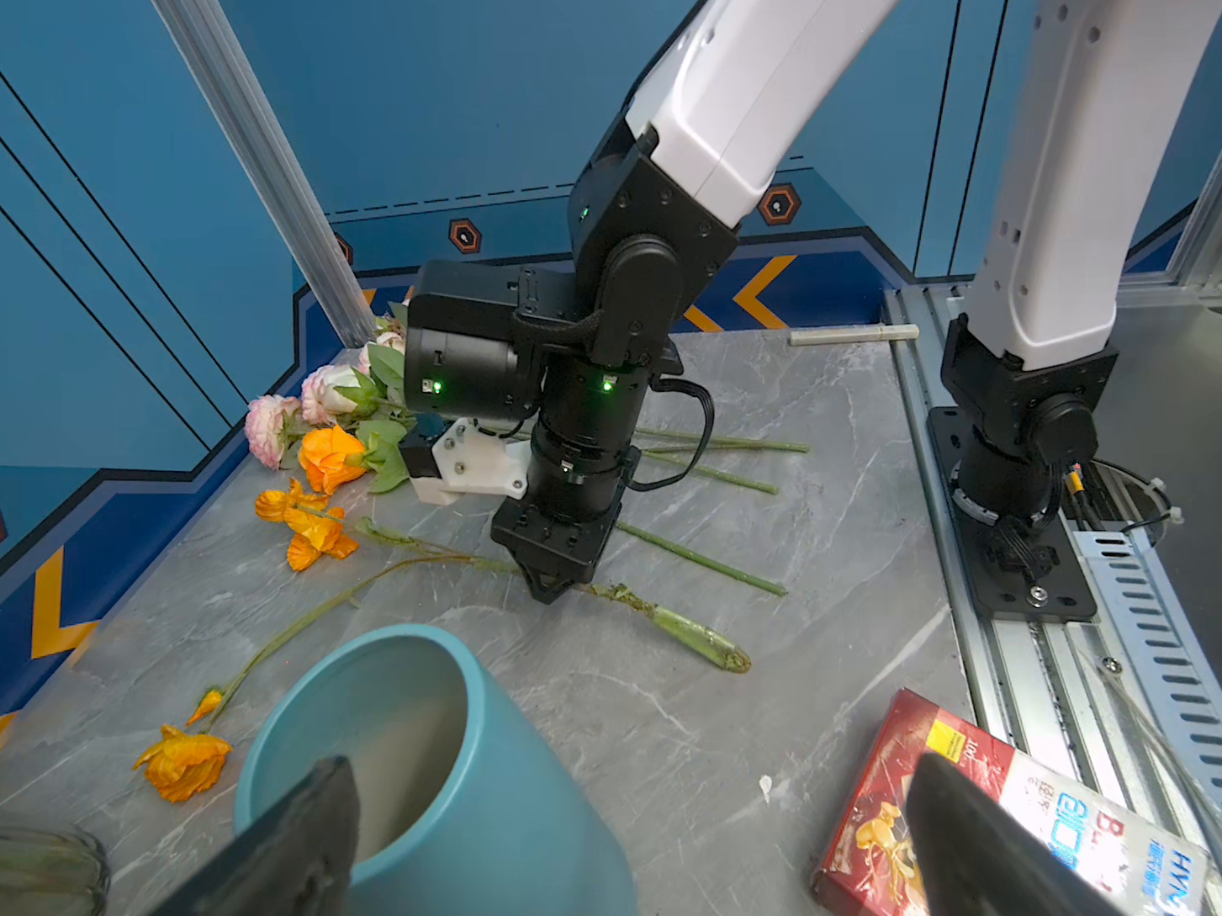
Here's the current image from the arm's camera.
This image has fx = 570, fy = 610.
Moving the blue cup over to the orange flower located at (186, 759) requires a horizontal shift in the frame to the left.
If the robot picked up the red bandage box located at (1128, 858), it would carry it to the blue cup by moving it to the left in the frame.
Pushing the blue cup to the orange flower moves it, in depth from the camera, farther
